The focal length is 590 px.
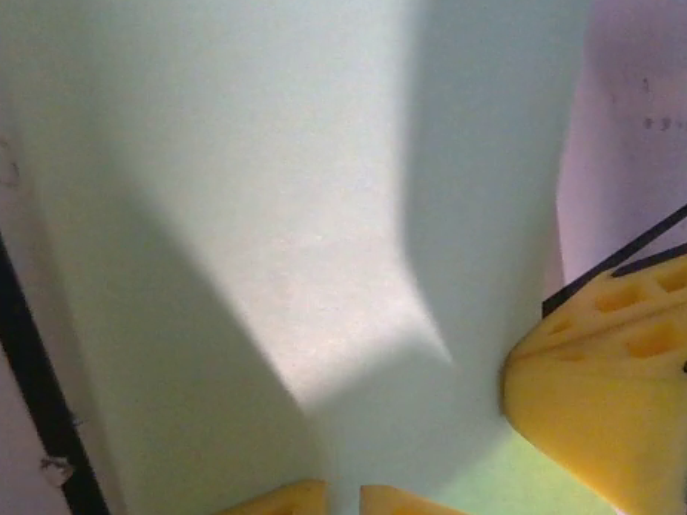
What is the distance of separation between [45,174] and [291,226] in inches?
1.35

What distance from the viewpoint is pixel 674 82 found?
174 millimetres

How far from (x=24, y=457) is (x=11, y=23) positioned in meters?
0.047

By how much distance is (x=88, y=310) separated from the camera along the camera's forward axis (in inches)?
2.68

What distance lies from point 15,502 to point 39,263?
1.07 inches

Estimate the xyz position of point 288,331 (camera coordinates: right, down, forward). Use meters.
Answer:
(-0.008, 0.011, 0.088)

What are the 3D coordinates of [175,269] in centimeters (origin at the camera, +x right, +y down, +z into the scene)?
(-2.2, 0.2, 7.5)

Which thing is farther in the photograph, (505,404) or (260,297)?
(505,404)

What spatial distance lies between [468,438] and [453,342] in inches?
0.87

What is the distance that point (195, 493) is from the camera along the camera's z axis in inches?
3.09

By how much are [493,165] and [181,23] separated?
6.8 cm

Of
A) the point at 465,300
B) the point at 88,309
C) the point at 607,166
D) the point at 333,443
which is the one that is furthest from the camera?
the point at 607,166

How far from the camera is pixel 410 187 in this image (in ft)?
0.339

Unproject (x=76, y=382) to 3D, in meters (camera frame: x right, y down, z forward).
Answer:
(-0.032, 0.015, 0.068)

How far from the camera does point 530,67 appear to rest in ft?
0.410

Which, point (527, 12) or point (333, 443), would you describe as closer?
point (333, 443)

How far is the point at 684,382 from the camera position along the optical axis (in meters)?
0.095

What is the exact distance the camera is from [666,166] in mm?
175

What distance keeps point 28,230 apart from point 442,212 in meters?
0.070

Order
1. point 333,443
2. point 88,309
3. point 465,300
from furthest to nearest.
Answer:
point 465,300 > point 333,443 > point 88,309

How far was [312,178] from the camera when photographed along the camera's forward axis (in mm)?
89

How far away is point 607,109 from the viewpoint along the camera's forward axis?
149mm

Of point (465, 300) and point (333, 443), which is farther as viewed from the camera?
point (465, 300)
